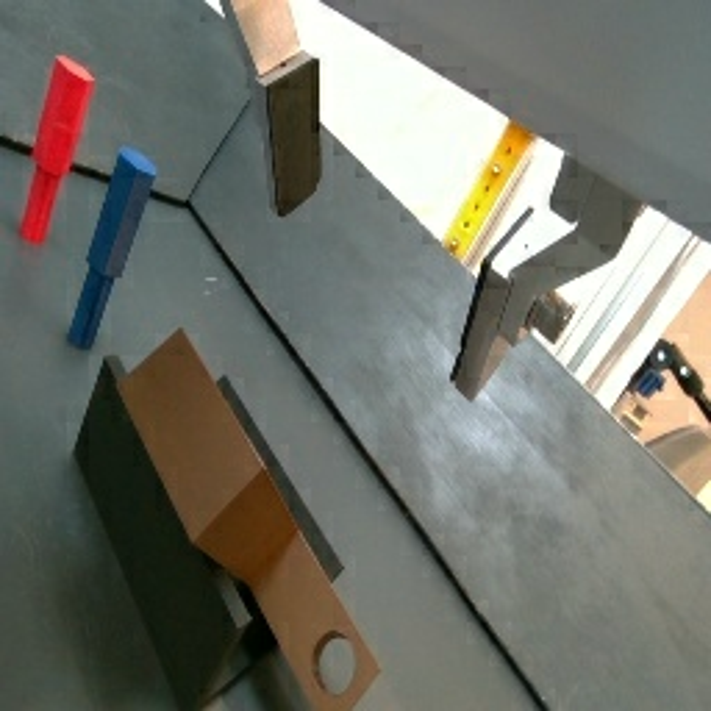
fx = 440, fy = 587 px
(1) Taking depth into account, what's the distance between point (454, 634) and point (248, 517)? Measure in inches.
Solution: Close to 8.7in.
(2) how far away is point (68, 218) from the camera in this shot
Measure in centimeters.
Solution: I'd say 36.4cm.
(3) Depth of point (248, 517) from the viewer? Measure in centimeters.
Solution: 16.4cm, roughly.
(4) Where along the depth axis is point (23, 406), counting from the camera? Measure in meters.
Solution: It's 0.224m away.
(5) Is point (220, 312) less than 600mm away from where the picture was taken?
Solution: Yes
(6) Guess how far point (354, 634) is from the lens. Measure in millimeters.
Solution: That's 193mm.
